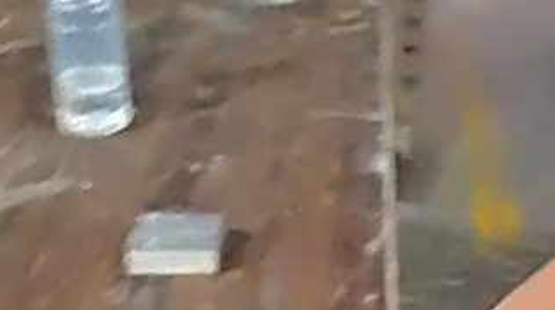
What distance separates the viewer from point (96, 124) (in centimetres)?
95.5

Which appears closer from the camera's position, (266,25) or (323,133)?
(323,133)

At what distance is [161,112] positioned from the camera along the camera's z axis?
3.282 feet

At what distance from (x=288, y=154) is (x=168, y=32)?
0.336m

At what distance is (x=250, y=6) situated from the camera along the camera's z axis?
1.183 m

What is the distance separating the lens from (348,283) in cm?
76.5

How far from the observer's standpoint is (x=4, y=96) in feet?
3.878

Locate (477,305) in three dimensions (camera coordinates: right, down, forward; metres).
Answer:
(0.413, 0.312, 2.005)

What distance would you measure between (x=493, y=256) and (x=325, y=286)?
1.375 m

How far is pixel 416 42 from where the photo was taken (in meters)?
2.414

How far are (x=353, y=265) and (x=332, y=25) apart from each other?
43.7cm

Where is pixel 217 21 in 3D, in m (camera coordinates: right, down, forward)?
(-0.073, -0.162, 1.184)

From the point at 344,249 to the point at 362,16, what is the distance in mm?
432

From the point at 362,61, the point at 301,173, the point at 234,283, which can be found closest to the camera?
the point at 234,283

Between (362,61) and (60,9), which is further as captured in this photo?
(362,61)

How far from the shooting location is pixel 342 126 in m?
0.940

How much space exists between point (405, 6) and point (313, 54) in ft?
4.731

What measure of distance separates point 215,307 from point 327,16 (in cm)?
52.3

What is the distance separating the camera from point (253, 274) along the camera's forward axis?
763mm

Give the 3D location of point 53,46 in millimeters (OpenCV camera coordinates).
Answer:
(-215, -105, 949)

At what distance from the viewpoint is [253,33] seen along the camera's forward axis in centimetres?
115.6

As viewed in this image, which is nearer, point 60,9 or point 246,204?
point 246,204

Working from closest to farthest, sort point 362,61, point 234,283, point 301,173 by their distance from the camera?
1. point 234,283
2. point 301,173
3. point 362,61
